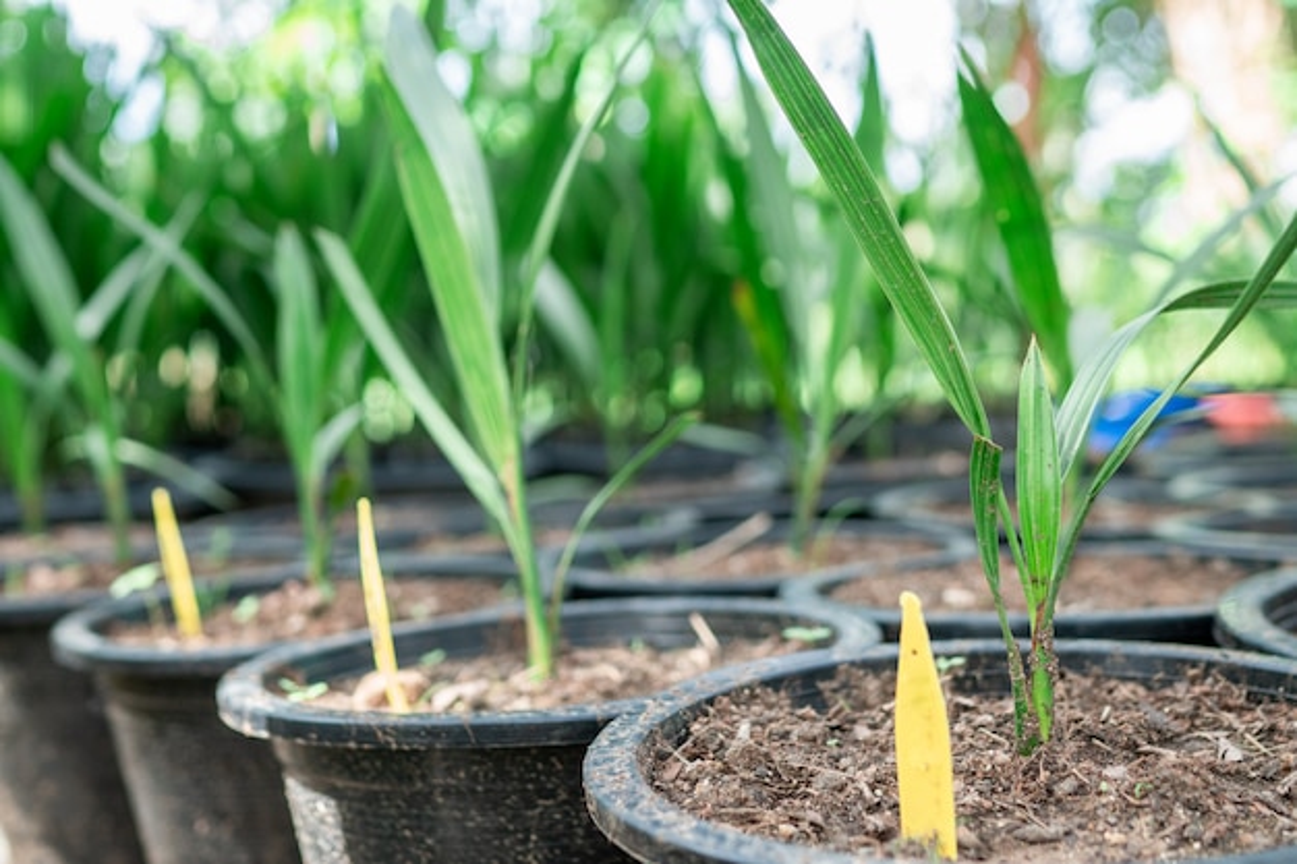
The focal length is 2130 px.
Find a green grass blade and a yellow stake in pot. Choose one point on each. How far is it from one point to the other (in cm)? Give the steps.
Green grass blade: pixel (450, 231), depth ≈ 103.4 cm
Yellow stake in pot: pixel (378, 608), depth ≈ 99.0 cm
Offset across the image ≈ 18.2 cm
Depth offset = 103.4 − 99.0 = 4.4 cm
Distance = √(offset across the image² + depth offset²) = √(18.2² + 4.4²) = 18.7 cm
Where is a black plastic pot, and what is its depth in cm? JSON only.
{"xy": [1065, 620], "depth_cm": 108.1}
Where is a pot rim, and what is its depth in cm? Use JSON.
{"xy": [473, 728], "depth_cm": 92.5}
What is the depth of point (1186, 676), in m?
0.91
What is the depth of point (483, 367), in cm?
104.3
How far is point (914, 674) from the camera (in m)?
0.78
